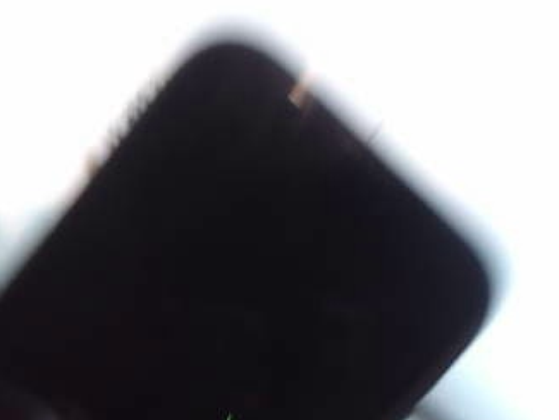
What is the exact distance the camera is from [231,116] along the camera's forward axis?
0.789 ft

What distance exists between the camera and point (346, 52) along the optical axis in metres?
0.25

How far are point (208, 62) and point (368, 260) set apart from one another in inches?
3.42

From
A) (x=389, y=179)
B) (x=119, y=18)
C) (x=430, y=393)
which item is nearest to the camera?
(x=430, y=393)

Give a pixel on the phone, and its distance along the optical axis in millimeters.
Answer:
(239, 345), 216 millimeters

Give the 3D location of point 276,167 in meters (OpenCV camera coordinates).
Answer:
(-0.001, -0.012, 0.228)

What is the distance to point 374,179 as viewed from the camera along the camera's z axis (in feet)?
0.72

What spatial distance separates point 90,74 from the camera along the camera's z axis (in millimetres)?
297

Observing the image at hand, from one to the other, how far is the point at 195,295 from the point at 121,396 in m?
0.03

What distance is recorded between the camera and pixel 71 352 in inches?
8.93

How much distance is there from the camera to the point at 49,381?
0.741 feet

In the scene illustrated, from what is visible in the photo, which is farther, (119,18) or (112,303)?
(119,18)

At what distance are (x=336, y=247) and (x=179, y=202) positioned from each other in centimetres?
5.1

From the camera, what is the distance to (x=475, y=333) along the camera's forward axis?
19.8 centimetres

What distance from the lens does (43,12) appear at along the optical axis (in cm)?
32.2

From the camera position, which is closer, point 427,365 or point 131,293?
point 427,365

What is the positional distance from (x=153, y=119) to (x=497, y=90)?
106 millimetres

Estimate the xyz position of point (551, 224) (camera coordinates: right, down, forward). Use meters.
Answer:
(0.072, 0.004, 0.203)
